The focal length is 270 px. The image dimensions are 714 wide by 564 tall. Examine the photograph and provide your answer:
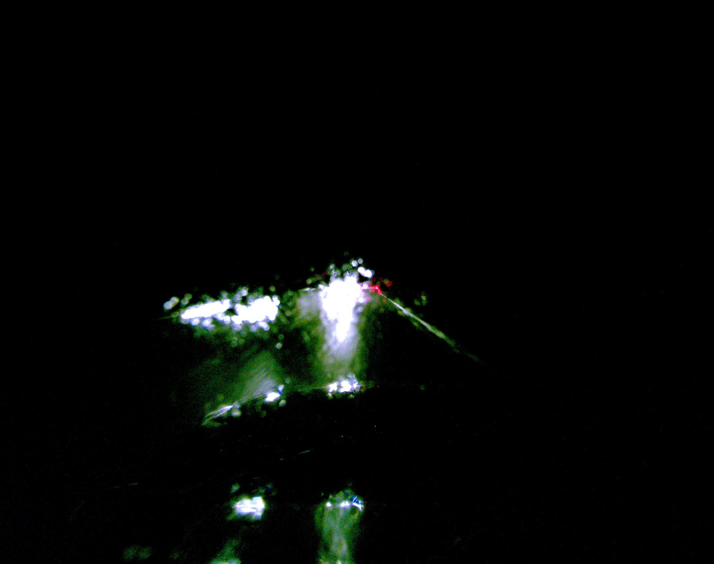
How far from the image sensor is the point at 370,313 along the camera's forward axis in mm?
12751

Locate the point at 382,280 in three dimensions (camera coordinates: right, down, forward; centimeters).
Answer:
(212, -1, 2731)

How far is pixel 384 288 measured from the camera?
27370 millimetres

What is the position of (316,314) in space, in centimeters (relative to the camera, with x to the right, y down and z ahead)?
(-211, 159, 1251)

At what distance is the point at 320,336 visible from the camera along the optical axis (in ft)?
24.6

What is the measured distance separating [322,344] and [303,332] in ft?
4.85

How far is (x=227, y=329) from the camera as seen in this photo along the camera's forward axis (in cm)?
784

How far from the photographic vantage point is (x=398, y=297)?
2103 centimetres

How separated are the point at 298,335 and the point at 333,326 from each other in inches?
70.2

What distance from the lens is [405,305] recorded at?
1547cm

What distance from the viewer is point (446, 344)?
6.45 m

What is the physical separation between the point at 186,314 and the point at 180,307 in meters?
0.34

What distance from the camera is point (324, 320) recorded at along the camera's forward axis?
10.6 m

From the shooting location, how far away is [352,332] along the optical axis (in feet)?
26.4

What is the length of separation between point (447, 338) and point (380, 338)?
5.66ft

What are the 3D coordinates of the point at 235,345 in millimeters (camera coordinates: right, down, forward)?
(-3585, 1822, 7594)

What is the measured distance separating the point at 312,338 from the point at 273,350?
1.57m

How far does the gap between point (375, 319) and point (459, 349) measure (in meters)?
5.07
